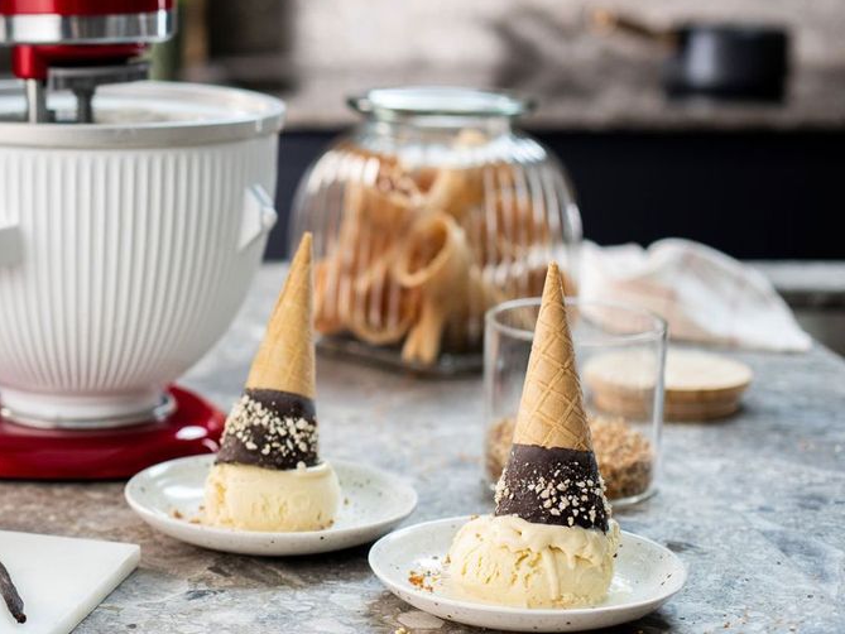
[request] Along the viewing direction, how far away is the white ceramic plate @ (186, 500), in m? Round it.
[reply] ~1.42 m
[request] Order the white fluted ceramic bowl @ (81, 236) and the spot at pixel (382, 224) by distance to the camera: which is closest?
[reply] The white fluted ceramic bowl @ (81, 236)
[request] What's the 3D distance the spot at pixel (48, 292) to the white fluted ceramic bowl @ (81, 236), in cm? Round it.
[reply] ~4 cm
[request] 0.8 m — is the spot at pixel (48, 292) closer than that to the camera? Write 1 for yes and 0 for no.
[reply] 0
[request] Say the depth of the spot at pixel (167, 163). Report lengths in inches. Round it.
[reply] ~58 in
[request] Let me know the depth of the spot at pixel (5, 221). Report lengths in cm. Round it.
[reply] ~147 cm
